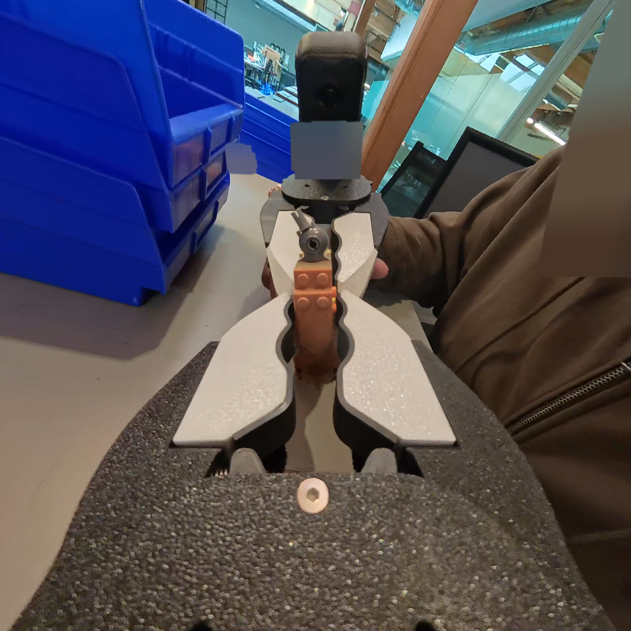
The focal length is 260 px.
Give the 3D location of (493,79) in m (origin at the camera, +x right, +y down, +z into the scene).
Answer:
(2.253, -2.995, 3.358)

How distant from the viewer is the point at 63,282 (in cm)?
18.6

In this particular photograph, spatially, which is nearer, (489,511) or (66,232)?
(489,511)

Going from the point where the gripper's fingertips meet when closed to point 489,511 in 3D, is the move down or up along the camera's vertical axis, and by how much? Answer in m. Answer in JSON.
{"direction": "down", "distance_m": 0.047}

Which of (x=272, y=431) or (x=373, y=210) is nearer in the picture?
(x=272, y=431)

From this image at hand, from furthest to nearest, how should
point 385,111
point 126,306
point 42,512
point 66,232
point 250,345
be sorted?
point 385,111 → point 126,306 → point 66,232 → point 42,512 → point 250,345

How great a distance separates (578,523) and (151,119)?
337mm

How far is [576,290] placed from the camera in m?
0.22

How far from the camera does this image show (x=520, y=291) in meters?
0.26

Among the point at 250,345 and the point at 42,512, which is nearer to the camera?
the point at 250,345

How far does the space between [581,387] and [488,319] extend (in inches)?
4.00

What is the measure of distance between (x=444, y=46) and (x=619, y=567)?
1793 mm

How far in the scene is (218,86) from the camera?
265 millimetres

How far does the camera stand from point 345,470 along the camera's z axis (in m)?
0.18

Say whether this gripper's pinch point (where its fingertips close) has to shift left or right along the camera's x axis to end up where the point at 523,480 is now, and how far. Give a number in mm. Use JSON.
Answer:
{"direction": "right", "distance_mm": 44}

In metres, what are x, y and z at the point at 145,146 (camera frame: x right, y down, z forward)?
(-0.082, -0.081, 0.127)

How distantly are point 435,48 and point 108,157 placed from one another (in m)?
1.72

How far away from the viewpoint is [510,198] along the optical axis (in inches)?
12.45

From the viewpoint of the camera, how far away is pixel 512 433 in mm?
228

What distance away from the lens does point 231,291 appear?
262 millimetres

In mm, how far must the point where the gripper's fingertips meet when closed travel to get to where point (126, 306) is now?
155

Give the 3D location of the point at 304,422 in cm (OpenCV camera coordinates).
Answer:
(-0.8, 7.8, 19.2)

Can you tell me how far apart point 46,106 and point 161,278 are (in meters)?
0.09

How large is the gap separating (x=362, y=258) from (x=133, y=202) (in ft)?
0.43

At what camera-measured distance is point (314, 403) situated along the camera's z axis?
0.21m

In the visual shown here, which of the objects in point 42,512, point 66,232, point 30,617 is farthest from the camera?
point 66,232

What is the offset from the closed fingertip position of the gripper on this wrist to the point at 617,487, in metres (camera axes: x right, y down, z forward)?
(0.186, 0.115, 0.018)
